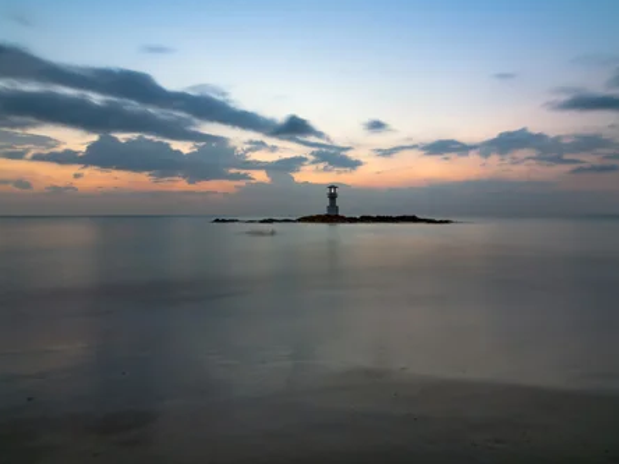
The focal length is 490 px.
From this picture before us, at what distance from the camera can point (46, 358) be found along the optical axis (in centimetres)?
963

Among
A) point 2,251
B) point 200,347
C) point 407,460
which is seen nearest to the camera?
point 407,460

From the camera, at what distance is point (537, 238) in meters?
58.3

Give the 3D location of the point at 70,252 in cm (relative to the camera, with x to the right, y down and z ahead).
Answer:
(-1843, 163, 3830)

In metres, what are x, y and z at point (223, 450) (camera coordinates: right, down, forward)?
(-0.94, 2.41, 5.44)

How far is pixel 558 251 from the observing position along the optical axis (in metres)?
39.3

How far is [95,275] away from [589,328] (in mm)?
21353

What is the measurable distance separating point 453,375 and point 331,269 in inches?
738

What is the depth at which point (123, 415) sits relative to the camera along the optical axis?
21.5 ft

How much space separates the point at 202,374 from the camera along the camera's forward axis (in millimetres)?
8522

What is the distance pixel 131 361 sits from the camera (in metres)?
9.37

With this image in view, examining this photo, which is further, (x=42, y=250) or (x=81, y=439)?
(x=42, y=250)

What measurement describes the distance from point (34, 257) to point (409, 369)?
3337cm

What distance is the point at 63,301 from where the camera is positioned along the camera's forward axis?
55.5 ft

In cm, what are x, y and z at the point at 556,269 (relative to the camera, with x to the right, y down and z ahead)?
(1341, 205, 2644)

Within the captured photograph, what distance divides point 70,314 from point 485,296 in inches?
540

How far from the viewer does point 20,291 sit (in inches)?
752

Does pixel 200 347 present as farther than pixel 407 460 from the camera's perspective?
Yes

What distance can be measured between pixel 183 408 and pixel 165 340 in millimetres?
4611

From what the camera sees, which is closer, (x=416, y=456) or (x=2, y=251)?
(x=416, y=456)

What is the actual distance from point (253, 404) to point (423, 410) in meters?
2.34

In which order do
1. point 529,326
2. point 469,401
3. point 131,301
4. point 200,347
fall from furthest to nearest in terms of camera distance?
point 131,301
point 529,326
point 200,347
point 469,401

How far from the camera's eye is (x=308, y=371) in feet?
28.5
